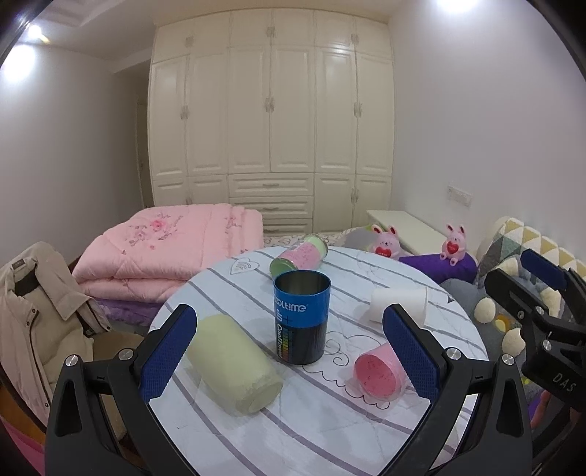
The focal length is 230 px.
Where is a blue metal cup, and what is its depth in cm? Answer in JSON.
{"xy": [293, 334], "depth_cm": 23.9}
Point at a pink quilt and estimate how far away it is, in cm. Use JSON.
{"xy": [143, 258], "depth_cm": 79.4}
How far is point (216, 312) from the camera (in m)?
0.346
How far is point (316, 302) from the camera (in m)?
0.228
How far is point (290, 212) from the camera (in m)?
2.123
